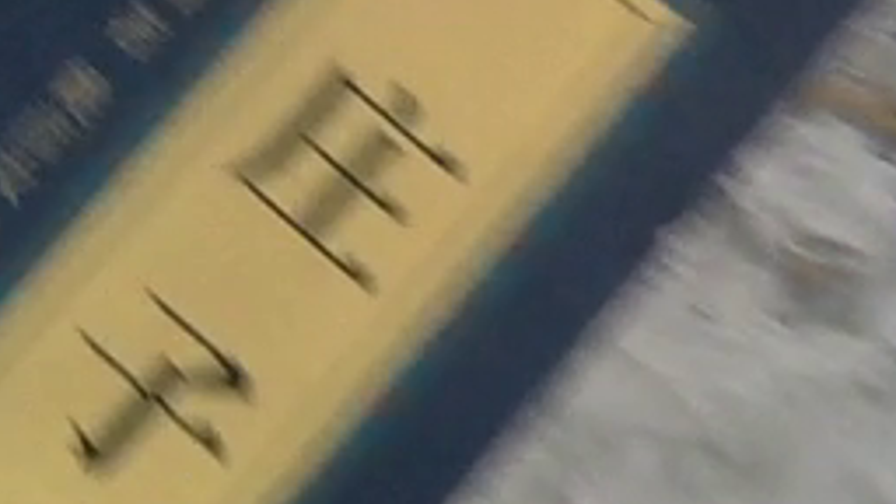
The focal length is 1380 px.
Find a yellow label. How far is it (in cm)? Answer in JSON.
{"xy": [257, 274], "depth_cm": 13.1}
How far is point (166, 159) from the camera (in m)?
0.13
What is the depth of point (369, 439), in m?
0.13
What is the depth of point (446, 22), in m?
0.14
